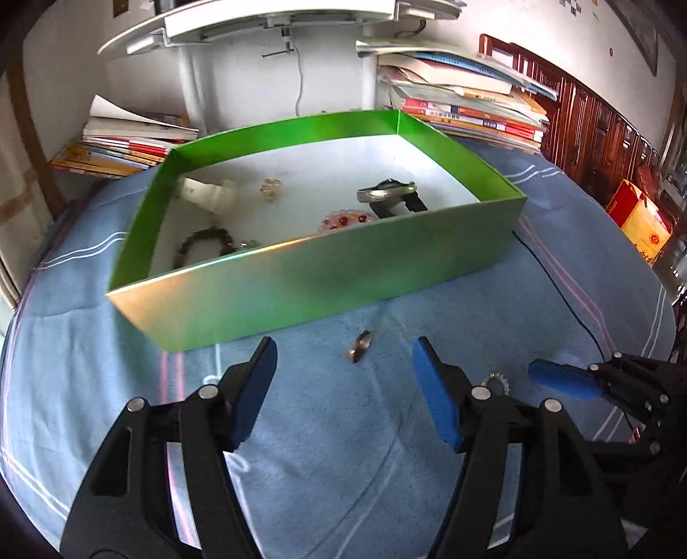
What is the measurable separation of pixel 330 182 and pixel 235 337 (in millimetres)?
194

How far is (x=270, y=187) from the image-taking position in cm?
25.5

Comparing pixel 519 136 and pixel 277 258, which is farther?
pixel 519 136

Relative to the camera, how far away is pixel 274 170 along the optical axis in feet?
0.920

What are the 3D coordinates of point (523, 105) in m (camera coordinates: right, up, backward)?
(0.317, 0.296, -0.312)

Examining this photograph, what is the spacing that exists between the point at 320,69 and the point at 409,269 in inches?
19.99

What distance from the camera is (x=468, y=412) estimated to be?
6.8 cm

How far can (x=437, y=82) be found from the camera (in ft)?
0.925

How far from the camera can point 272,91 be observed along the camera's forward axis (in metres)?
0.443

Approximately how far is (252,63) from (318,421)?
0.586 metres

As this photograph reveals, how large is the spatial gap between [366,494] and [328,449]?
0.034m

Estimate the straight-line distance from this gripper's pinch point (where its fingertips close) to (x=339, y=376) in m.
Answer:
0.033

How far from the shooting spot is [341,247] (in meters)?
0.128

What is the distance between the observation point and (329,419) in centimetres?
13.3

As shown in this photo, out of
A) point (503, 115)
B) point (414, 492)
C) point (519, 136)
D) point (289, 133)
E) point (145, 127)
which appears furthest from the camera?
point (519, 136)

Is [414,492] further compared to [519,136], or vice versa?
[519,136]

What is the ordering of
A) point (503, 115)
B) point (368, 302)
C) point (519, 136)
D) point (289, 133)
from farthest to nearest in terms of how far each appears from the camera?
1. point (519, 136)
2. point (503, 115)
3. point (289, 133)
4. point (368, 302)

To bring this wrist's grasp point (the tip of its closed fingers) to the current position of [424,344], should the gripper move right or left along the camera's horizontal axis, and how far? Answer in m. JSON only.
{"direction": "right", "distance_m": 0.035}

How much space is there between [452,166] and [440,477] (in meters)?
0.251

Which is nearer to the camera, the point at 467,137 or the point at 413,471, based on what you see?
the point at 413,471

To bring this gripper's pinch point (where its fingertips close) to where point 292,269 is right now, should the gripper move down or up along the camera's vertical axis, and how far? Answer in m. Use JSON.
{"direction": "up", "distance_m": 0.037}

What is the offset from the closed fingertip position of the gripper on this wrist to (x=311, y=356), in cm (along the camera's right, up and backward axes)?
(-2.0, -1.7, -2.8)

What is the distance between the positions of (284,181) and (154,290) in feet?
0.695

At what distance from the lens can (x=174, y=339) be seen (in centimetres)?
14.0

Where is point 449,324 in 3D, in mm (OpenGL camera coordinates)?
(75, -36, -172)

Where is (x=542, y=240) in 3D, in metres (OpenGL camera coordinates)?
(0.218, 0.036, -0.228)

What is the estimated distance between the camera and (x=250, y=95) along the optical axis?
437 mm
